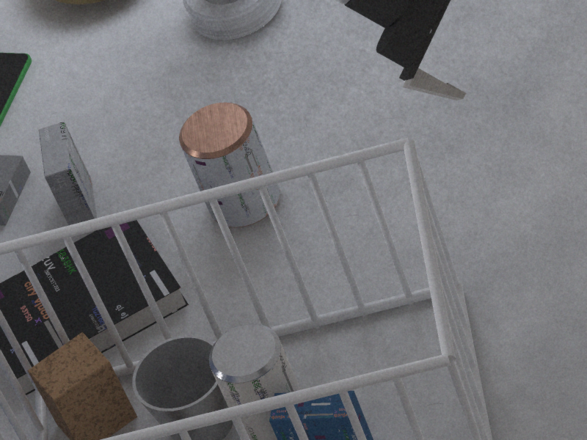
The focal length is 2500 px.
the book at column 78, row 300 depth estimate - 2.43 m
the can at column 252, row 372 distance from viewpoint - 2.19 m
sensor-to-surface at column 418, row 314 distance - 2.34 m
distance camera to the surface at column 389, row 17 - 2.18 m
